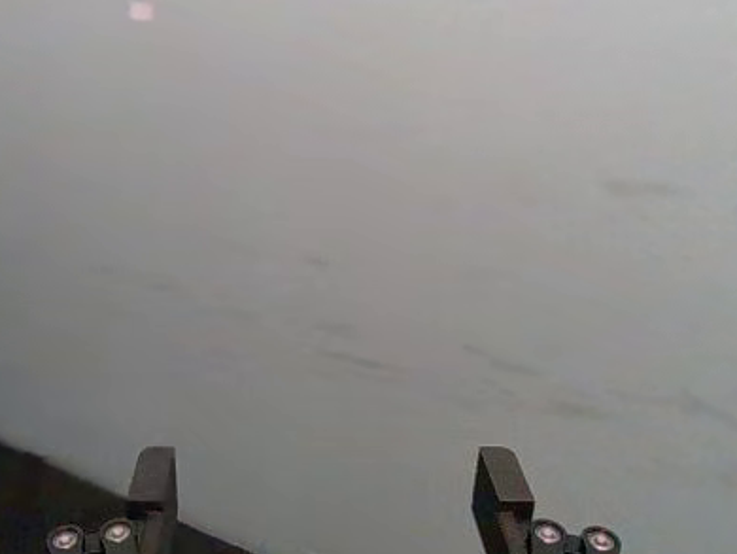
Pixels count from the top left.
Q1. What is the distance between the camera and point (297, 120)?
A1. 17.0 in

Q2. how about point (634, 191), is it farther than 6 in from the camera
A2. Yes

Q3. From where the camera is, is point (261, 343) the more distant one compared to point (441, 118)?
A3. Yes

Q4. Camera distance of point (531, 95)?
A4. 14.8 in

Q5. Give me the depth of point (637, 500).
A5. 16.2 in

